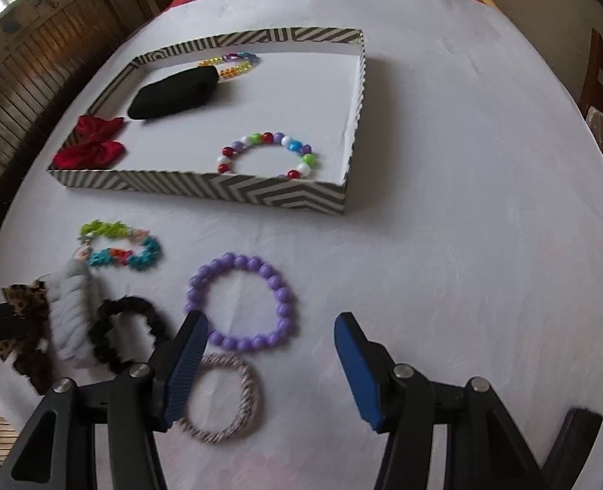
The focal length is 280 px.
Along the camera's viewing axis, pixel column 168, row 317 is 0.17 m out.
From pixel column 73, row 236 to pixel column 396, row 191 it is 0.30 m.
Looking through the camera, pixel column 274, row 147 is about 0.21 m away.
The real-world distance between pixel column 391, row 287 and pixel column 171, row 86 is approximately 0.28 m.
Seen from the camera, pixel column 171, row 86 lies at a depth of 0.23 m.
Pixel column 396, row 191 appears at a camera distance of 0.19 m.
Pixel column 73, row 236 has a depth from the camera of 0.21 m.
